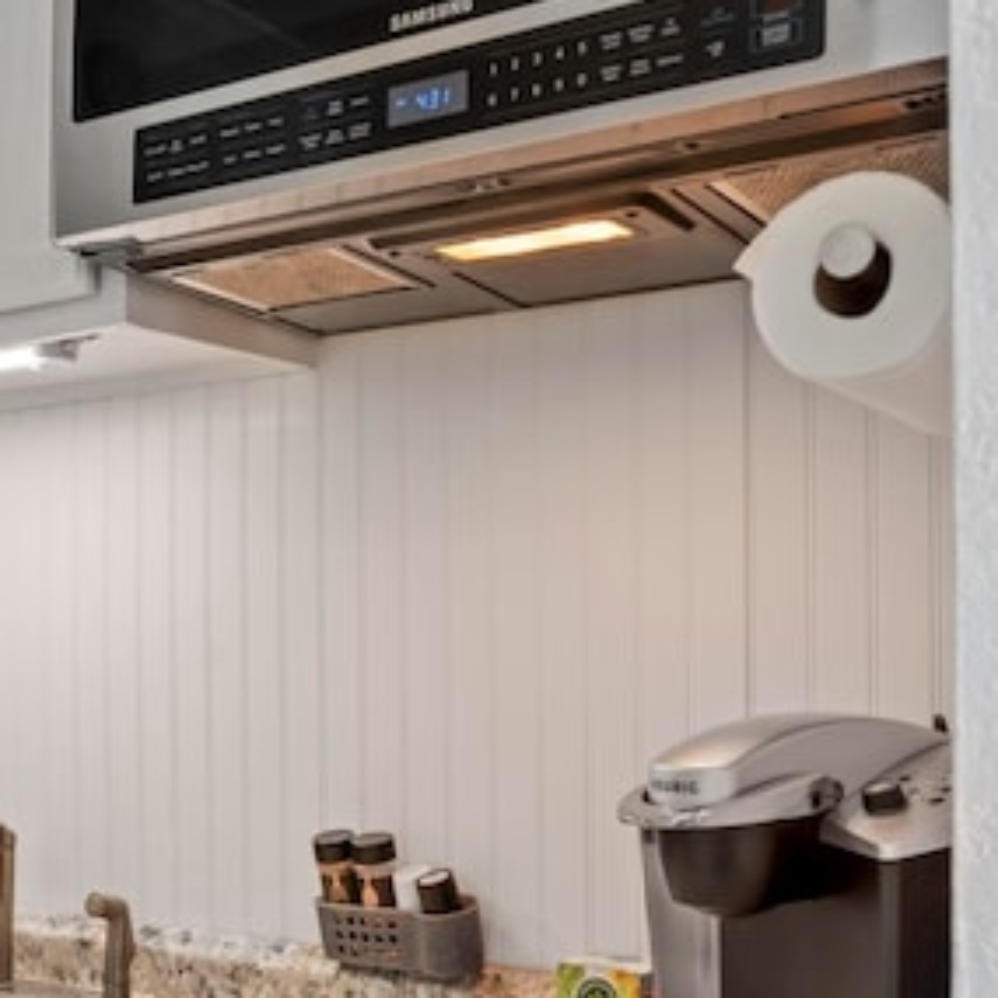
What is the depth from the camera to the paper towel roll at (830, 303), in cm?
115.7
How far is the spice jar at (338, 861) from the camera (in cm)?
186.7
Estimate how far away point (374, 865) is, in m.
1.85
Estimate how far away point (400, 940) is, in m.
1.79
